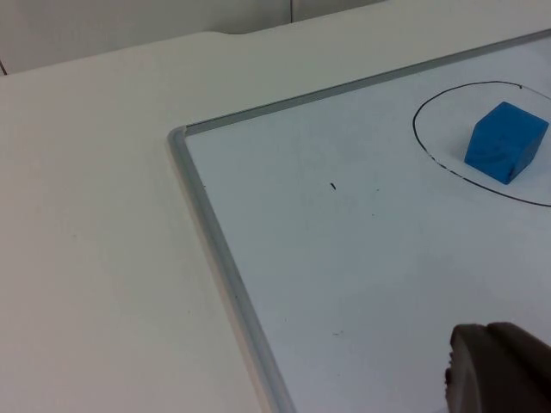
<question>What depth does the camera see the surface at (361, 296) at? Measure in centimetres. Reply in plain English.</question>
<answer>In this image, the depth of the surface at (361, 296) is roughly 44.1 cm.</answer>
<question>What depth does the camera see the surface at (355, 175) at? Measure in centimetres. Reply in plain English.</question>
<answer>In this image, the depth of the surface at (355, 175) is roughly 53.7 cm.</answer>
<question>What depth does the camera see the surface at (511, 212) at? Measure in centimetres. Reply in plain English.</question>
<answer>In this image, the depth of the surface at (511, 212) is roughly 49.8 cm.</answer>
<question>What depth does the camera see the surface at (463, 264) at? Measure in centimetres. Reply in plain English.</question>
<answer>In this image, the depth of the surface at (463, 264) is roughly 46.0 cm.</answer>
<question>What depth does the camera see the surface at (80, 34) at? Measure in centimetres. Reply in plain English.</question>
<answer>In this image, the depth of the surface at (80, 34) is roughly 69.1 cm.</answer>
